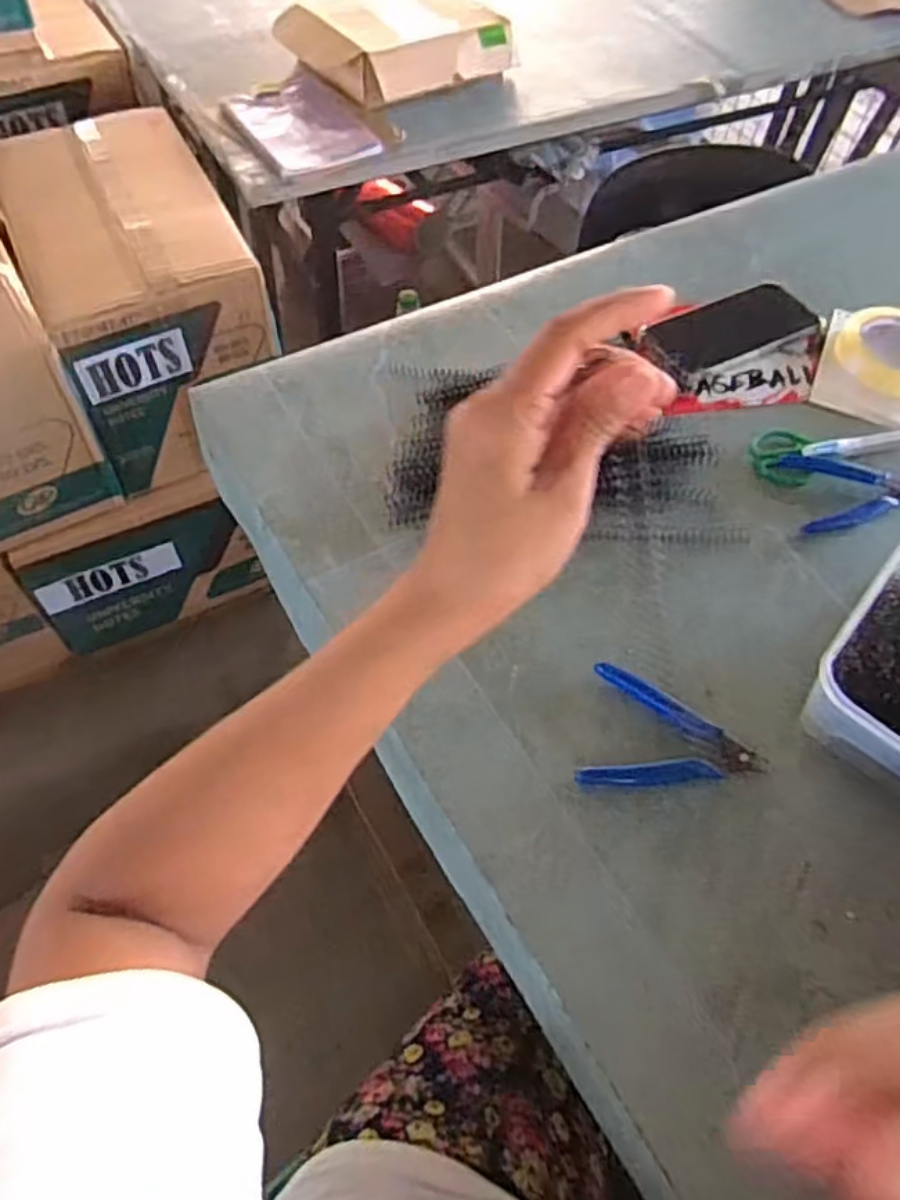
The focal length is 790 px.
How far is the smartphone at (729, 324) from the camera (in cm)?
73.3
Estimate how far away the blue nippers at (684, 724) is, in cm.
51.2
